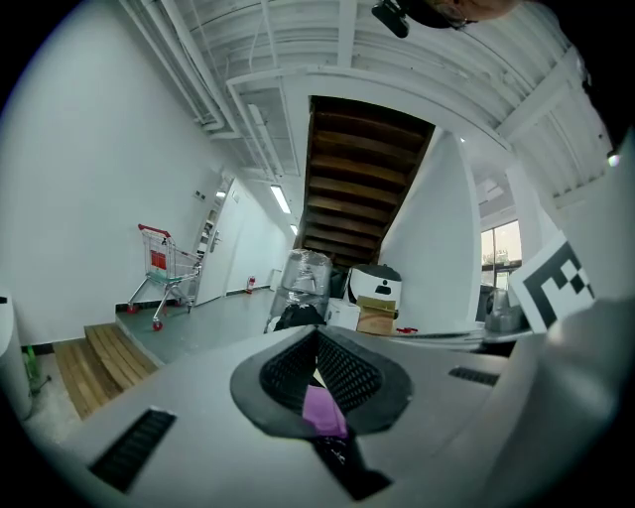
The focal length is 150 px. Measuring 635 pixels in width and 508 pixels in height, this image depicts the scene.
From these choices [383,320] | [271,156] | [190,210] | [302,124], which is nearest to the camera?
[383,320]

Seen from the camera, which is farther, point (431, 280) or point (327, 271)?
point (327, 271)

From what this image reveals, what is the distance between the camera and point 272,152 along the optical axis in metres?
1.743

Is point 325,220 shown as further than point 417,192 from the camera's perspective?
Yes

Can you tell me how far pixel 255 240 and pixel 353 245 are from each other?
235.0cm

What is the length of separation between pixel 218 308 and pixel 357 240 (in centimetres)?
243.6

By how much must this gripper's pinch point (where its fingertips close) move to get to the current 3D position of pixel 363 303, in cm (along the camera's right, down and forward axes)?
(41.0, 39.4, 116.6)

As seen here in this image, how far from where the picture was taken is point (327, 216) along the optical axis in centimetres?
216.2

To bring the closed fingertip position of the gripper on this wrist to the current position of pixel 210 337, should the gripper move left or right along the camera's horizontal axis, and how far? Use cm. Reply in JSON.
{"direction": "left", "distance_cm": 107.8}

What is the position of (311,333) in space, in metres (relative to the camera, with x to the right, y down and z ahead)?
(-0.004, 0.058, 0.100)

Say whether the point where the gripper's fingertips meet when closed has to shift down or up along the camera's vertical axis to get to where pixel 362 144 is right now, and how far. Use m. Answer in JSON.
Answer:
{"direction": "up", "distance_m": 1.208}

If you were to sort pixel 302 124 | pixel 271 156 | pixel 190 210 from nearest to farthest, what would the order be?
pixel 302 124
pixel 190 210
pixel 271 156

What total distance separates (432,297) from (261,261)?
3860mm

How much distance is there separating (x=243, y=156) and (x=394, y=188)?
235.8 cm

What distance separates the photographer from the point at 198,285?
5.718ft

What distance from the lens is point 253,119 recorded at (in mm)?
1248

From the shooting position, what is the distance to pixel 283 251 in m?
4.040

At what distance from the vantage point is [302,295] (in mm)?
1405

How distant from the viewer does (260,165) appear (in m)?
2.073

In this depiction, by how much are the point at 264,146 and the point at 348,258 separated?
218.7cm

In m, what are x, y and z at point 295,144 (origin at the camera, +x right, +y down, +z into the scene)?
(-0.272, -1.356, 1.605)

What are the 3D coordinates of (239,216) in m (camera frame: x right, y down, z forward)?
(-1.430, -0.679, 2.541)

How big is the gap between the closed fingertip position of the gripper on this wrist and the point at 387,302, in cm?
131.7

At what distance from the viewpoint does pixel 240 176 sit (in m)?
2.320

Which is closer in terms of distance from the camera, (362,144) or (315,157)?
(362,144)

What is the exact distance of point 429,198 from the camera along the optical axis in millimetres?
1318

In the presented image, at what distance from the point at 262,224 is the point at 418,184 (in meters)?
3.402
